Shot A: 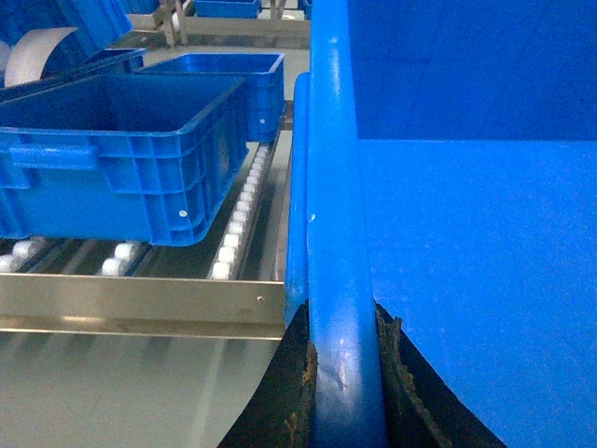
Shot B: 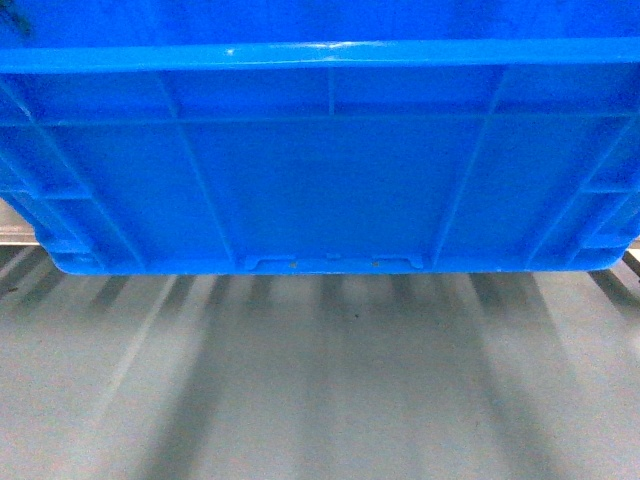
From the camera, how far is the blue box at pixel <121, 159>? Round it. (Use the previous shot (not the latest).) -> 47 cm
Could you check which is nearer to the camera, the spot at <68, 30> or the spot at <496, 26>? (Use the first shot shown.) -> The spot at <496, 26>
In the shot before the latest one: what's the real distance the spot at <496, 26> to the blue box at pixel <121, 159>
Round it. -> 42 cm
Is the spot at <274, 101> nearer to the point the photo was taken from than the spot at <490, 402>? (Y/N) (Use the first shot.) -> N
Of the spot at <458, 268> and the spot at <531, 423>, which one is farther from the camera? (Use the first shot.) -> The spot at <458, 268>
